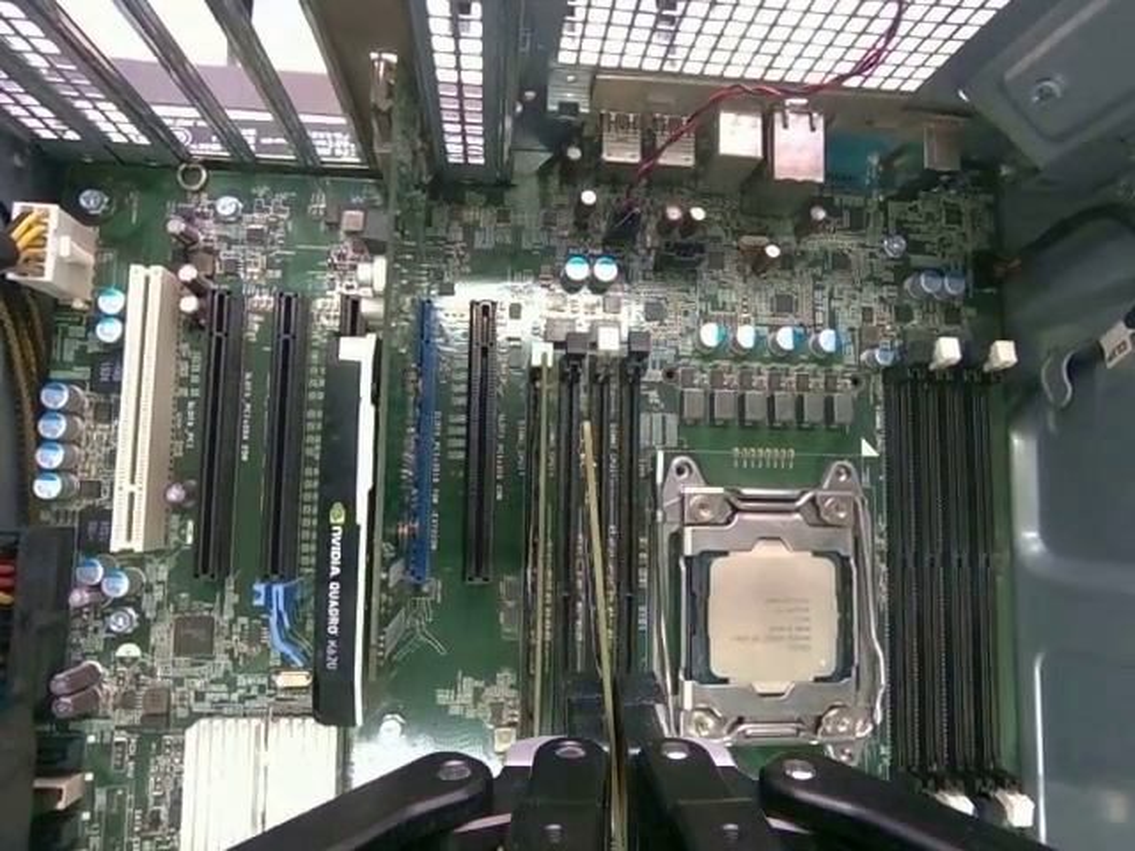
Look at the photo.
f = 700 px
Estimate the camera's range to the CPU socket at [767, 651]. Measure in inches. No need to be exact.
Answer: 9 inches
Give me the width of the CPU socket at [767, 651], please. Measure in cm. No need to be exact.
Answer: 8 centimeters
